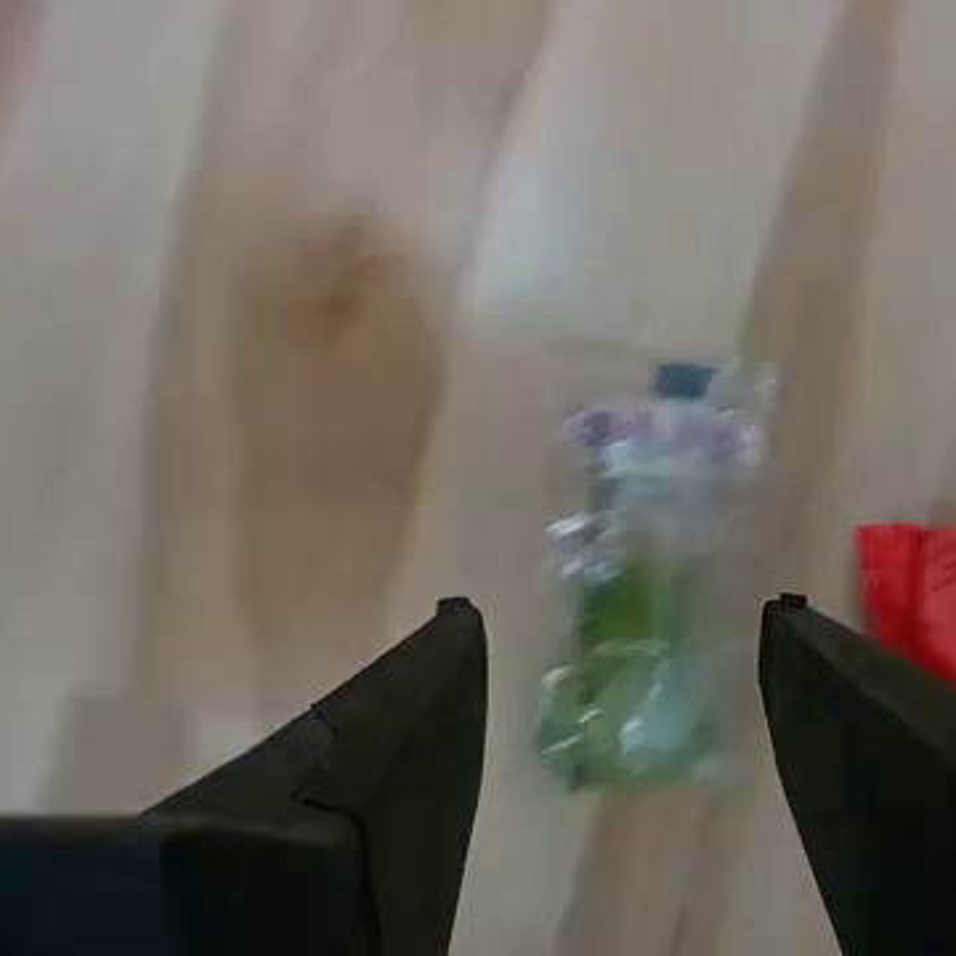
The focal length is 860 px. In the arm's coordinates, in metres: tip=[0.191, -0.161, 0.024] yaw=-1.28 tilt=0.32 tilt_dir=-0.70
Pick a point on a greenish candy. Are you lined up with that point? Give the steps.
Greenish candy: pixel (628, 651)
Going straight down, the gripper lands at: (554, 566)
Gap right in the picture ~ 0.013 m
Gap up in the picture ~ -0.016 m
Picture right, in the arm's axes = (cos(yaw), sin(yaw)) = (cos(-1.28), sin(-1.28)) = (0.287, -0.958)
Picture up, in the arm's axes = (-sin(yaw), cos(yaw)) = (0.958, 0.287)
Move = gap right * picture right + gap up * picture up = 0.013 * (0.287, -0.958) + (-0.016) * (0.958, 0.287) = (-0.012, -0.017) m
New position = tip + move = (0.191, -0.161) + (-0.012, -0.017) = (0.179, -0.178) m
Length of the move = sqrt((-0.012)**2 + (-0.017)**2) = 0.021 m
Lined up (within 0.02 m)? 0.021 >= 0.02, so no
